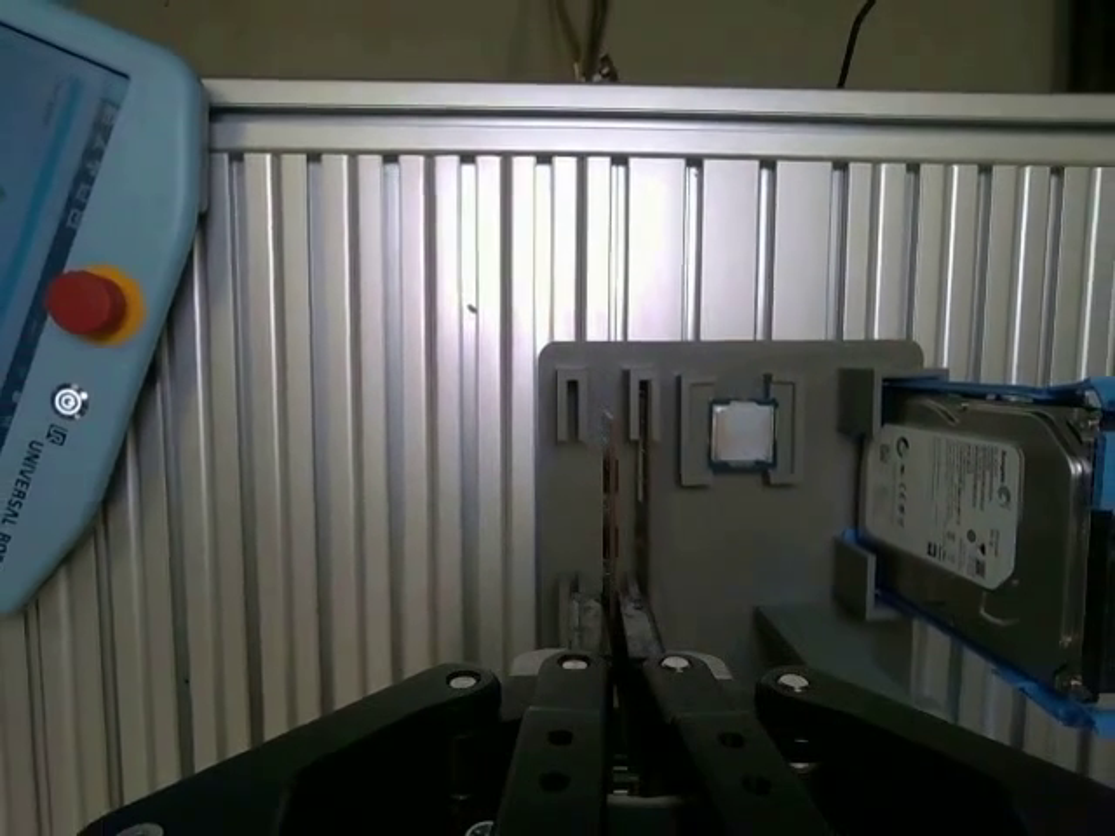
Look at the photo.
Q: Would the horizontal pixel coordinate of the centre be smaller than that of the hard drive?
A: Yes.
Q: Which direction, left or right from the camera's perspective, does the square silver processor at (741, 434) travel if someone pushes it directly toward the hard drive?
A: Right.
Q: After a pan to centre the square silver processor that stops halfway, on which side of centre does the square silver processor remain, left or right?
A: Right.
